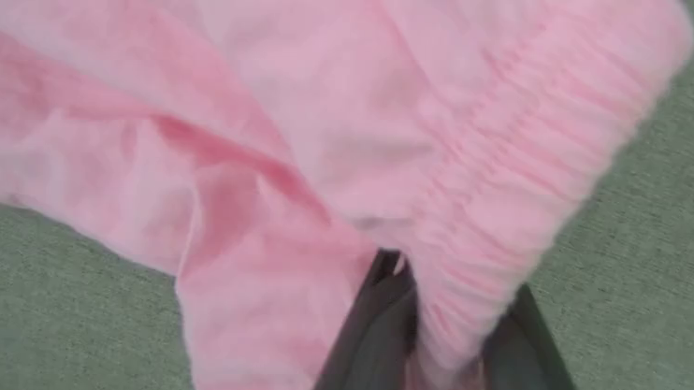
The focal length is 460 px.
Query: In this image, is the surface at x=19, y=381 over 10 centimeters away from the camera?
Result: yes
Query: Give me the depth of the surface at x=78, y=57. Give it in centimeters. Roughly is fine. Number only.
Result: 16
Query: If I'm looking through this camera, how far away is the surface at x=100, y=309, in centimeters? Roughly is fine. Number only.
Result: 20
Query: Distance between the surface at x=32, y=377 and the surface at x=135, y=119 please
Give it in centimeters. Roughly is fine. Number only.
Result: 12
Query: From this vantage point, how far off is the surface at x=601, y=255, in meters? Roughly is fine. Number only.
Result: 0.16
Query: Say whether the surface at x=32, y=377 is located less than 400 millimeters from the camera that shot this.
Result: yes
